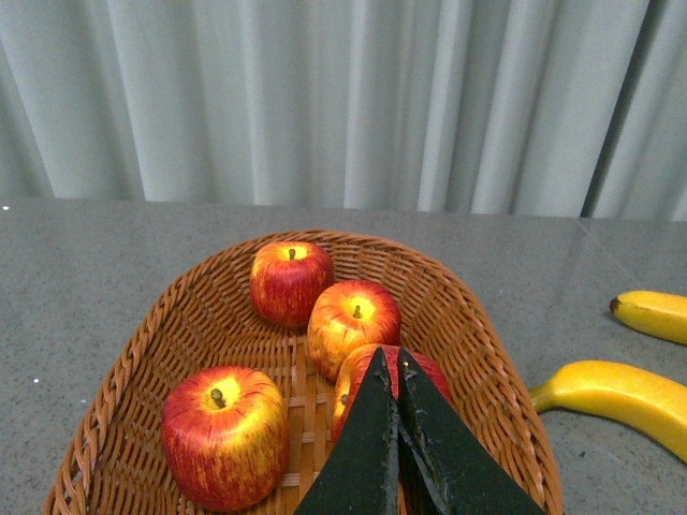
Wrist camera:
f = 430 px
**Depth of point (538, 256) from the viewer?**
About 52.7 centimeters.

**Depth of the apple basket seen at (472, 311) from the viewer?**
About 31.0 centimeters.

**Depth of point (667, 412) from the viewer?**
About 28.3 centimeters.

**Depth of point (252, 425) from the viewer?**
About 21.2 centimeters.

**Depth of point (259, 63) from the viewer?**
About 53.4 centimeters.

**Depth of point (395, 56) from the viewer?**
About 55.5 centimeters.

